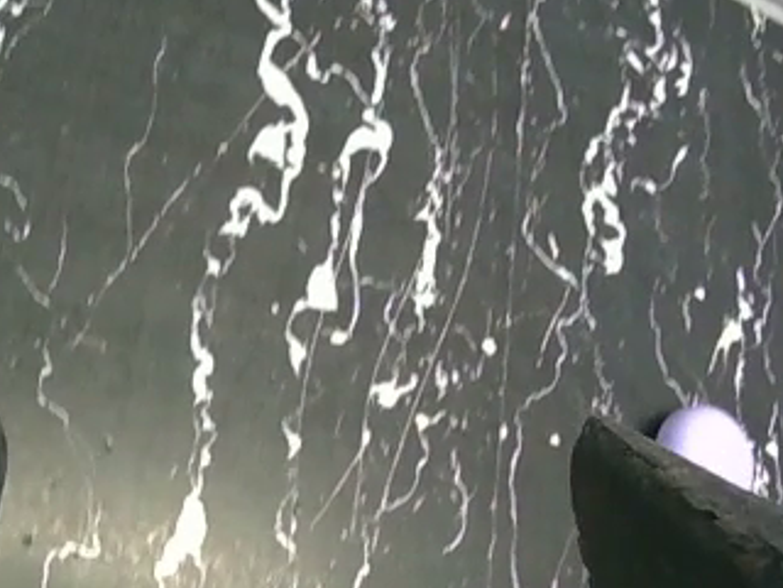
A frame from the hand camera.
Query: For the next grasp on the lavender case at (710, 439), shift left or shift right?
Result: Right.
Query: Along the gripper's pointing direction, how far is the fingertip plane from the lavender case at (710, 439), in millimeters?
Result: Around 145 mm.
